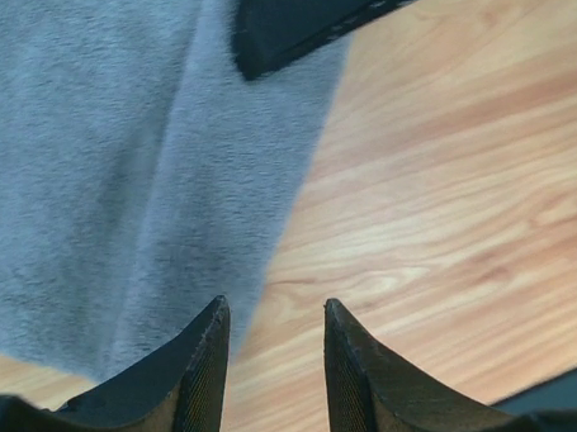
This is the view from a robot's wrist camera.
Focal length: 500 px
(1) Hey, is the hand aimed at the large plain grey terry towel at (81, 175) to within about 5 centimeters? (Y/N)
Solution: N
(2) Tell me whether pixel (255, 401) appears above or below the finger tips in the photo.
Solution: below
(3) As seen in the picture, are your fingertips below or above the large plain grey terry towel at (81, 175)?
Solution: below
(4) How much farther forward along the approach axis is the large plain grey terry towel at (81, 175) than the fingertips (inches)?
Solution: 1.8 inches
